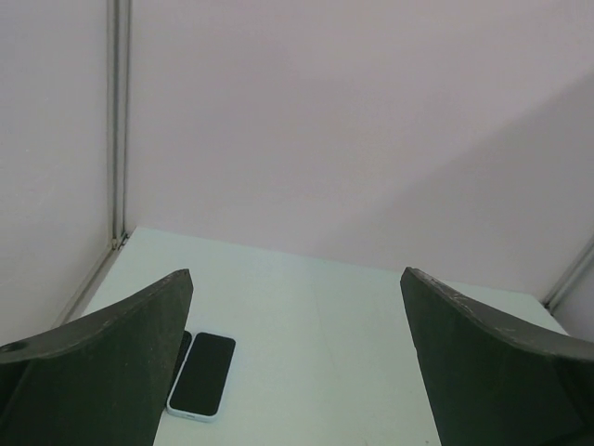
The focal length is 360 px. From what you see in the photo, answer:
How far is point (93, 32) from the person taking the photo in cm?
56.7

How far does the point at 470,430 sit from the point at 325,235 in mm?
798

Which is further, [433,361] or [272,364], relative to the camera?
[272,364]

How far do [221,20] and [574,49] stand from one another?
67.9 centimetres

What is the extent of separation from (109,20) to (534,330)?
74.4 cm

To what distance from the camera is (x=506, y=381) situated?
0.240ft

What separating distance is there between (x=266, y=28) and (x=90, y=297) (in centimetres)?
58.2

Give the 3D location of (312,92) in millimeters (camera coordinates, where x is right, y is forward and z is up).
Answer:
(24, 712, 263)

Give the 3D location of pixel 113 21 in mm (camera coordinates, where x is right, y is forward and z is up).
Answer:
(-318, 611, 347)

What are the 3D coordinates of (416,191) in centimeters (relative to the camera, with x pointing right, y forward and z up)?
(27.0, 84.2, 7.9)

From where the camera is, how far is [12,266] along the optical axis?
476 millimetres

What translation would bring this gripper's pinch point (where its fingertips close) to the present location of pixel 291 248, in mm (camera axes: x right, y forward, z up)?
(-19, 752, -38)

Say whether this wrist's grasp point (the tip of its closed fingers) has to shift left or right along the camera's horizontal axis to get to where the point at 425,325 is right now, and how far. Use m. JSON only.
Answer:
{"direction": "right", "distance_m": 0.043}

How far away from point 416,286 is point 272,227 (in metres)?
0.745

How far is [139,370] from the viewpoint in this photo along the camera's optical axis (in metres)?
0.101

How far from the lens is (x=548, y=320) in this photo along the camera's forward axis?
0.946 meters

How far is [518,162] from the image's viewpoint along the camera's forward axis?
0.819 meters

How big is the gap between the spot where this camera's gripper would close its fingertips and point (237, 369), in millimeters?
501

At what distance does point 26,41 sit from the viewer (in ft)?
1.379

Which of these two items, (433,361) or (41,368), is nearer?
(41,368)

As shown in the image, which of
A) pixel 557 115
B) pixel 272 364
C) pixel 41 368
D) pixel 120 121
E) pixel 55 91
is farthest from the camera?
pixel 557 115

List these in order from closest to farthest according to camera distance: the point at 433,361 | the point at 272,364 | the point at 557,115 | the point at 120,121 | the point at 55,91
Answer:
the point at 433,361 → the point at 55,91 → the point at 272,364 → the point at 120,121 → the point at 557,115

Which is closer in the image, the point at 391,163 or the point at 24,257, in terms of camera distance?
the point at 24,257

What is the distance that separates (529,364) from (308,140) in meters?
0.727

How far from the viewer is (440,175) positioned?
32.40 inches

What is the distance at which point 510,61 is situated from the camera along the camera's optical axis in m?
0.705

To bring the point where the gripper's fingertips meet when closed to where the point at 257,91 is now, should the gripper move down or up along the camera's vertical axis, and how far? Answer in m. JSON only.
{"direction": "up", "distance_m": 0.279}
